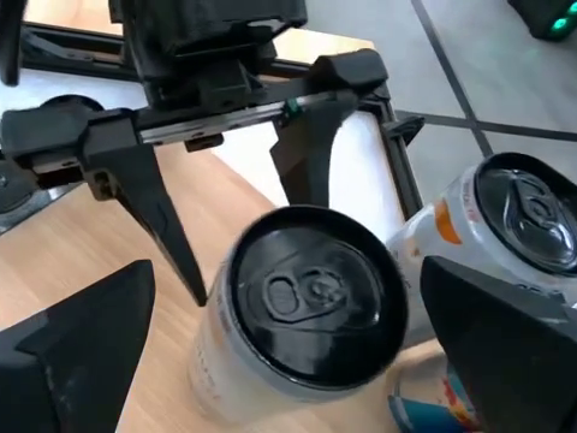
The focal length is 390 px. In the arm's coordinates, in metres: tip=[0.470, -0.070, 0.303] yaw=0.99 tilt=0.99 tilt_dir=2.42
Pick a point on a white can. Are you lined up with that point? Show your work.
White can: pixel (302, 315)
Spot straight below the gripper: (286, 282)
Offset right in the image ≈ 0.005 m
Offset up in the image ≈ -0.009 m
Image right, in the arm's axes = (cos(yaw), sin(yaw)) = (cos(0.99), sin(0.99)) = (0.549, 0.836)
Image up, in the arm's axes = (-sin(yaw), cos(yaw)) = (-0.836, 0.549)
Move = offset right × image right + offset up × image up = 0.005 × (0.549, 0.836) + (-0.009) × (-0.836, 0.549) = (0.010, -0.001) m
New position = tip + move = (0.470, -0.070) + (0.010, -0.001) = (0.480, -0.071) m
Distance to move = √(0.010² + (-0.001)²) = 0.010 m
Lined up (within 0.02 m)? 0.010 < 0.02, so yes
